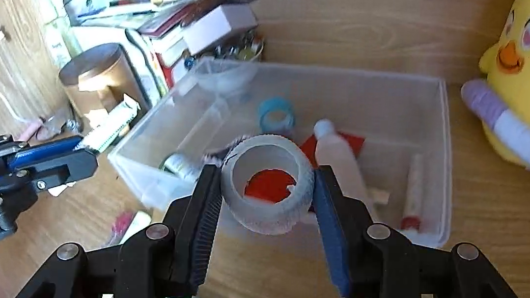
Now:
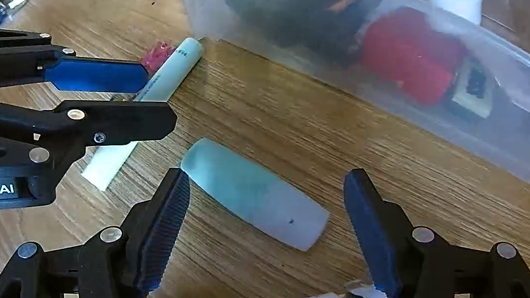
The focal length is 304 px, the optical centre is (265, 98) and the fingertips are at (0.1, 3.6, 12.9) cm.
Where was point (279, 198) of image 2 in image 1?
out of view
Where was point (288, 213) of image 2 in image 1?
out of view
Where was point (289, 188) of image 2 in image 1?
out of view
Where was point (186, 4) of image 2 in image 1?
[134, 190]
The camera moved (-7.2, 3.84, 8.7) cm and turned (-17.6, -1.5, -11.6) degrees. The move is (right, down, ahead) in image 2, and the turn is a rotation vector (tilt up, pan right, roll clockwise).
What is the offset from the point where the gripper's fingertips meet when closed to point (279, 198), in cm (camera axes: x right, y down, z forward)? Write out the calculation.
In image 1: out of view, so can't triangulate
Depth by eye ≈ 12.1 cm
Right of the camera = (x − centre x) × depth / focal length = (279 − 265) × 12.1 / 304 = 0.6 cm
Down from the camera = (y − centre y) × depth / focal length = (198 − 98) × 12.1 / 304 = 4.0 cm
From the fingertips = (right, down, depth) − fingertips = (0.6, 4.0, 12.1) − (0.1, 3.6, 12.9) = (0.5, 0.4, -0.8) cm
Between the fingers? yes
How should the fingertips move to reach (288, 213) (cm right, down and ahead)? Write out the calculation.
In image 1: out of view, so can't triangulate
Depth by eye ≈ 11.7 cm
Right of the camera ≈ 0.9 cm
Down from the camera ≈ 4.7 cm
From the fingertips = (right, down, depth) − fingertips = (0.9, 4.7, 11.7) − (0.1, 3.6, 12.9) = (0.8, 1.1, -1.2) cm
Between the fingers? yes
